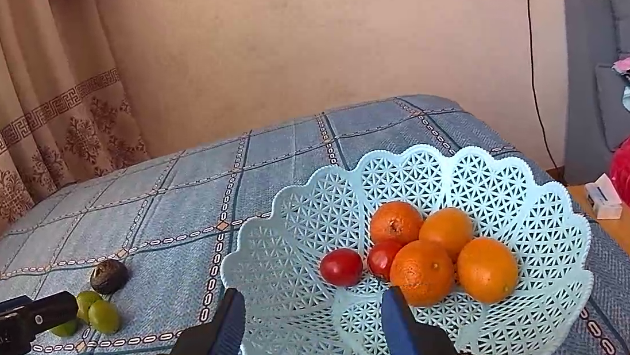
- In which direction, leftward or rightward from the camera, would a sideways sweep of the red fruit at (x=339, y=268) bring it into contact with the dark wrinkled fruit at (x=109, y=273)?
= leftward
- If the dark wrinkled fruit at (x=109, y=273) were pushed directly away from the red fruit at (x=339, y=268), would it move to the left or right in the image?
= left
